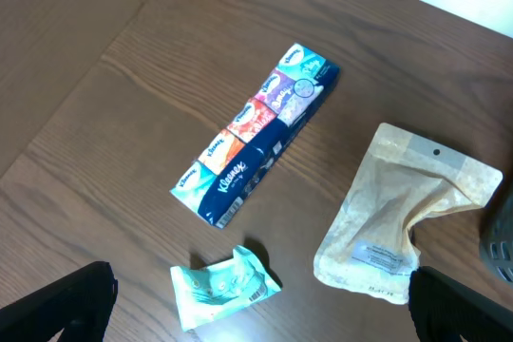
### Looking at this photo, which side of the teal packet at (218, 289) holds the beige pouch, right or left?
Right.

### In standard pixel coordinates, does the blue tissue pack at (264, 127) have a smaller x-coordinate than the beige pouch?
Yes.

